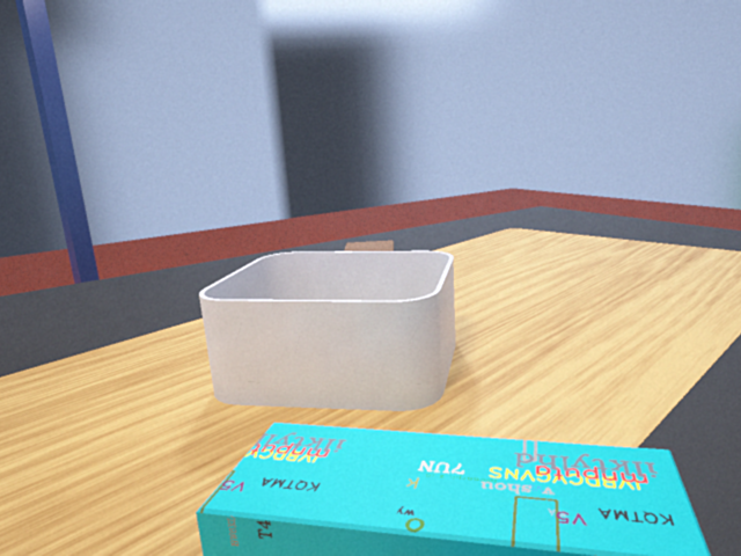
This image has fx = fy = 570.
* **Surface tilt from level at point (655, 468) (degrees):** 0 degrees
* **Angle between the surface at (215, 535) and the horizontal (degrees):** 90 degrees
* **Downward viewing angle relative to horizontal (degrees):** 15 degrees
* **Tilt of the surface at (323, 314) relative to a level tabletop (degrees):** 90 degrees
